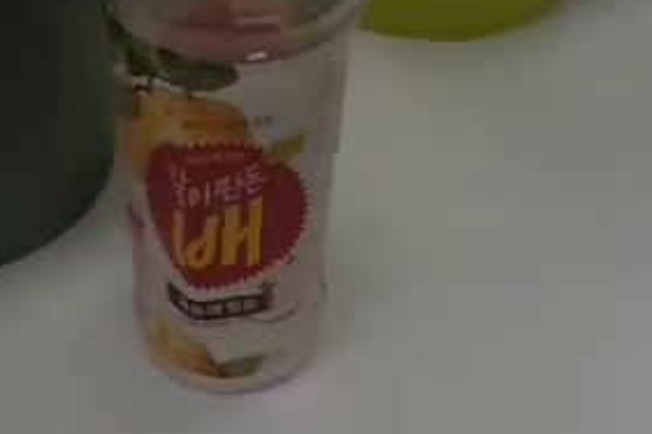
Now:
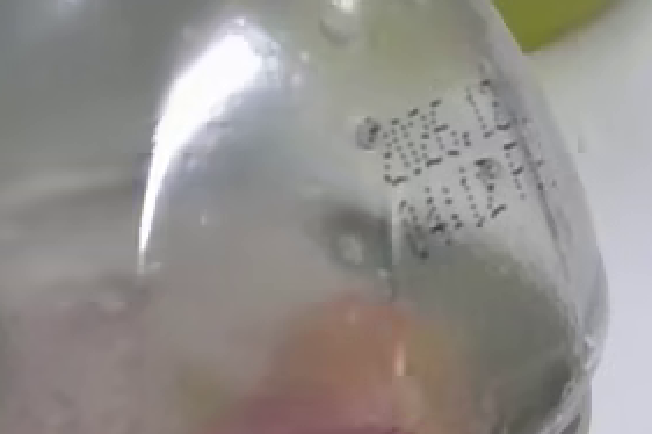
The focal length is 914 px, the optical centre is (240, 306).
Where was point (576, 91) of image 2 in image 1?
[504, 66]
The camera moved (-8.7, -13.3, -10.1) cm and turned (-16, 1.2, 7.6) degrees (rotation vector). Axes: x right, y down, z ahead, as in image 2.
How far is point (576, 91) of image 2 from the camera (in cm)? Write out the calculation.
Same point in image 1: (504, 66)
Lens distortion: small
Without the rotation = (504, 66) rotated by (16, -1.2, -7.6) degrees = (460, -272)
Disparity in y = -272 − 91 = -363 px
Pixels from centre = -272 − 306 = -578 px
Depth = (focal length × move down − pixels from centre × move ahead) / disparity = (914 × (-13.3) − (-578) × (-10.1)) / (-363) = (-12156.2 − 5837.8) / (-363) = -17994 / (-363) = 49.6 cm
